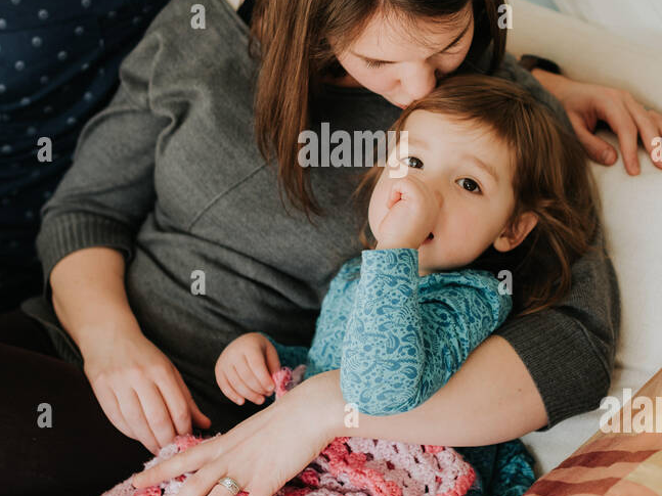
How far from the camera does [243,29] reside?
1.46m

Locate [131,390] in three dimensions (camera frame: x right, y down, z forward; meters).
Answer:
(-0.24, 0.17, 1.34)

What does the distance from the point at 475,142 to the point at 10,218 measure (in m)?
0.84

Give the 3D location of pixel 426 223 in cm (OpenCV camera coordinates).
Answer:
(10, -3, 114)

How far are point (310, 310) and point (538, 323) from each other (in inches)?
14.0

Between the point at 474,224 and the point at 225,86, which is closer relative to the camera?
the point at 474,224

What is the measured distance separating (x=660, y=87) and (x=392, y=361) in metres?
0.66

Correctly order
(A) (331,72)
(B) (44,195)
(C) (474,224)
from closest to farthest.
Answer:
(C) (474,224)
(A) (331,72)
(B) (44,195)

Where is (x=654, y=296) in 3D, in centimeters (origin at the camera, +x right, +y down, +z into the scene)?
(37, 6, 129)

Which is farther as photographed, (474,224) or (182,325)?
(182,325)

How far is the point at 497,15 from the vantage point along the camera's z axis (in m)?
1.30

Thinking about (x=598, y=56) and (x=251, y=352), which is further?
(x=598, y=56)

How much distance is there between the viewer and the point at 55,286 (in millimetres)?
1502

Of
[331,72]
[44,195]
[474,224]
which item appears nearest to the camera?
[474,224]

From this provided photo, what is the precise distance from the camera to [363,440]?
1.24 m

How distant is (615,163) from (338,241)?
1.17 feet

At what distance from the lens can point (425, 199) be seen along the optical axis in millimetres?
1140

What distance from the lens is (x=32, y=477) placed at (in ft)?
4.11

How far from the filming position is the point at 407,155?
47.3 inches

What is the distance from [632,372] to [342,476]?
0.36 m

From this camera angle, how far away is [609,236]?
133cm

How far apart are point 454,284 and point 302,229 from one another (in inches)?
10.2

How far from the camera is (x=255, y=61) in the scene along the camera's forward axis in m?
1.45
